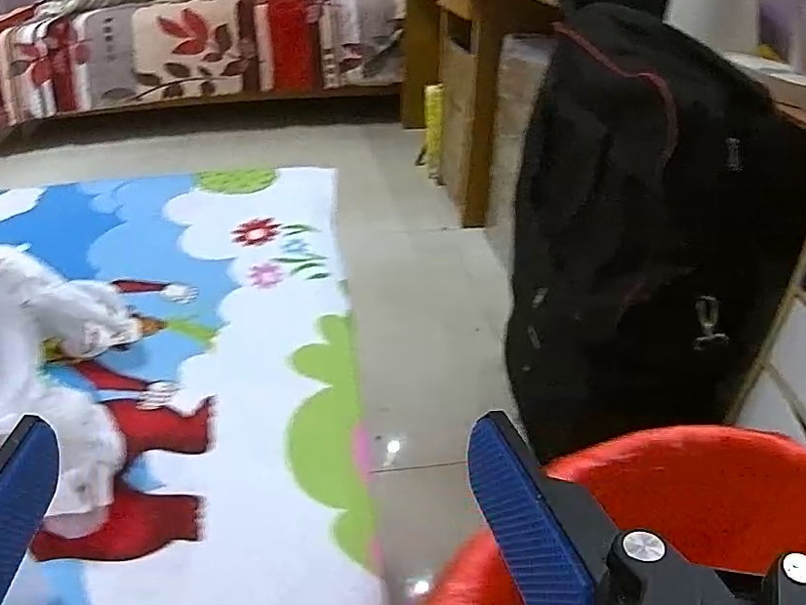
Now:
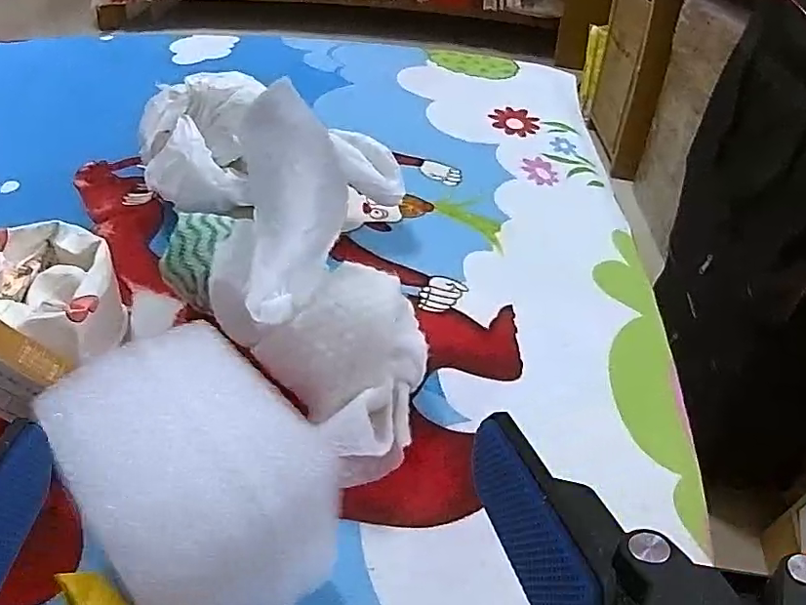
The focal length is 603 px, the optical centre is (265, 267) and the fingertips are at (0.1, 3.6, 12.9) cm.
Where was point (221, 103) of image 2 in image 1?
out of view
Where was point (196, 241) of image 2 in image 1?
out of view
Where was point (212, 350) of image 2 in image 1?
out of view
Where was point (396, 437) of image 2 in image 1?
[96, 501]
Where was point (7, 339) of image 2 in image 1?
out of view
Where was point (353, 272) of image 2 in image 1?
[56, 393]
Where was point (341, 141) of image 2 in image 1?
[73, 291]
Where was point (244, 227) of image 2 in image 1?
out of view
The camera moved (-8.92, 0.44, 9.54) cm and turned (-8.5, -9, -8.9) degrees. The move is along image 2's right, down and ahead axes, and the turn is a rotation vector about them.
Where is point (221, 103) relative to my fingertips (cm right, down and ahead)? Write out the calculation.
Same point in image 1: out of view, so can't triangulate
Depth by eye ≈ 27.2 cm
Right of the camera ≈ -2.1 cm
Down from the camera ≈ -7.6 cm
Offset = (right, down, depth) - fingertips = (-2.1, -7.6, 27.2) - (0.1, 3.6, 12.9) = (-2.2, -11.2, 14.3) cm
Between the fingers? no
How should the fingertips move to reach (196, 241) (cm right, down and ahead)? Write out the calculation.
Same point in image 1: out of view, so can't triangulate
Depth by eye ≈ 22.2 cm
Right of the camera = (x - centre x) · depth / focal length = (196 - 265) · 22.2 / 603 = -2.5 cm
Down from the camera = (y - centre y) · depth / focal length = (241 - 267) · 22.2 / 603 = -1.0 cm
Offset = (right, down, depth) - fingertips = (-2.5, -1.0, 22.2) - (0.1, 3.6, 12.9) = (-2.6, -4.6, 9.3) cm
Between the fingers? no
